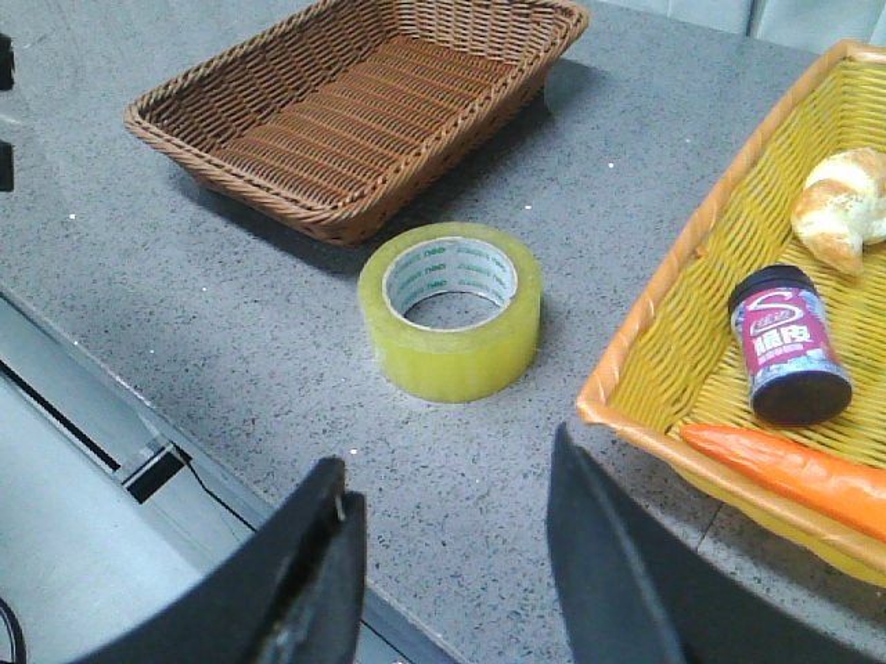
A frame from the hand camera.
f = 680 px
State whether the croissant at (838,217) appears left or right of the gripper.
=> Right.
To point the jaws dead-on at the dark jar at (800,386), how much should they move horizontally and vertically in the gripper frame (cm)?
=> Right: 17.6 cm, down: 8.2 cm.
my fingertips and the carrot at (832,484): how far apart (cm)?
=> 27.0 cm.
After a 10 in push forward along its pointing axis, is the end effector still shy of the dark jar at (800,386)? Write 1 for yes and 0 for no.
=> 0
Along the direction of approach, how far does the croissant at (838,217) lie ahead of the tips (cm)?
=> 32.2 cm.
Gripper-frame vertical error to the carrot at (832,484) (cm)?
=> Down: 11.2 cm.
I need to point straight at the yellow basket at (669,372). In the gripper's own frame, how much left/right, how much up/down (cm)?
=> Right: 11.9 cm, down: 8.7 cm.
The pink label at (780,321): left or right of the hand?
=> Right.
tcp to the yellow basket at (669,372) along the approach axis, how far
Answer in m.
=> 0.238 m.
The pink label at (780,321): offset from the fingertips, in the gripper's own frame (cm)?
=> Right: 17.5 cm, down: 5.9 cm, forward: 24.2 cm.
